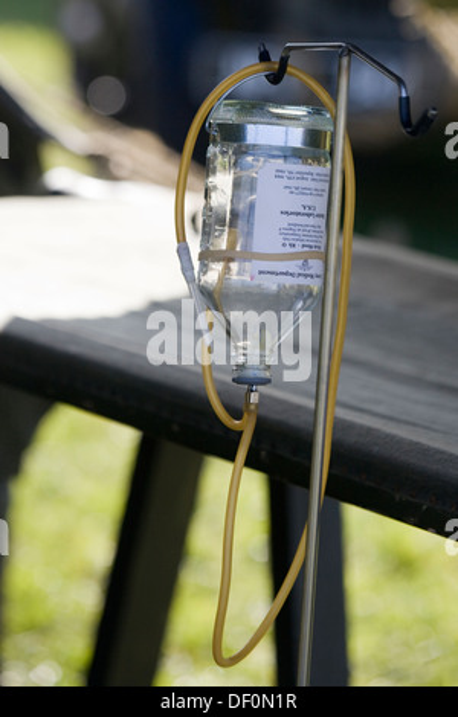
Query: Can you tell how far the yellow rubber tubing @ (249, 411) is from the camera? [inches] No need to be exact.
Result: It's roughly 55 inches from the lens.
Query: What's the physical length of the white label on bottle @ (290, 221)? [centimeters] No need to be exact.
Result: Approximately 9 centimeters.
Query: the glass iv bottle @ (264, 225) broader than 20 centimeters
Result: No.
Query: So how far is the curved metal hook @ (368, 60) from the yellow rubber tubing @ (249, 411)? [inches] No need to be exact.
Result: roughly 12 inches
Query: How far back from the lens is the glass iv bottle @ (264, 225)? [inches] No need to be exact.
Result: Maybe 52 inches.
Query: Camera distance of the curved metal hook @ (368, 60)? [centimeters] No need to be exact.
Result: 128 centimeters or so.
